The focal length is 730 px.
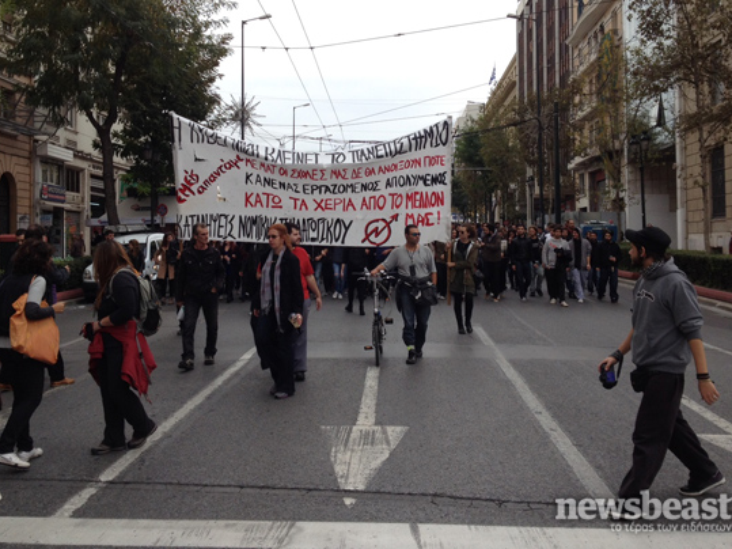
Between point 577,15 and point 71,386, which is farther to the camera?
point 577,15

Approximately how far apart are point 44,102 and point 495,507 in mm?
23114

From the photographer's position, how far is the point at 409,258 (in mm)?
9298

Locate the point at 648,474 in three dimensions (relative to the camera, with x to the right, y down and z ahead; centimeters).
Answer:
(160, 113, 419)

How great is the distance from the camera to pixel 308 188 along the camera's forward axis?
32.6ft

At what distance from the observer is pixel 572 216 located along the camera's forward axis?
4001 centimetres

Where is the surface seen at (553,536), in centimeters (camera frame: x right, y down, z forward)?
(100, 140, 396)

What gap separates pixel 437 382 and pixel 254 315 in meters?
2.13

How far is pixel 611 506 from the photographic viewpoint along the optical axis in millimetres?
4386

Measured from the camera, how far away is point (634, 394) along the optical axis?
7.45 m

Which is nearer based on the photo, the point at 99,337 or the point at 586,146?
the point at 99,337

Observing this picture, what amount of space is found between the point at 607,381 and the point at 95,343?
365cm

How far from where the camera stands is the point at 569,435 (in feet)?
19.4

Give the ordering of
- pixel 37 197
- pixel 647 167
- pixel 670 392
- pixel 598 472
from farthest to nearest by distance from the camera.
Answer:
pixel 647 167
pixel 37 197
pixel 598 472
pixel 670 392

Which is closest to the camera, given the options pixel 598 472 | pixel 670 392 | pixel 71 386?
pixel 670 392

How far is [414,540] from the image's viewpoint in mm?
3891

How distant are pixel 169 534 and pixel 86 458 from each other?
68.7 inches

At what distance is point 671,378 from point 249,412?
3.81m

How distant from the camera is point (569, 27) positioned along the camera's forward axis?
52347 mm

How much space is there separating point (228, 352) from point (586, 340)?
5.42 metres

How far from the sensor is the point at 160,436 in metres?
5.93

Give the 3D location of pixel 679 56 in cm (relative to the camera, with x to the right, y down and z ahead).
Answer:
(940, -653, 2224)

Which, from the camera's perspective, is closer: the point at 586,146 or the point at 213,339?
the point at 213,339
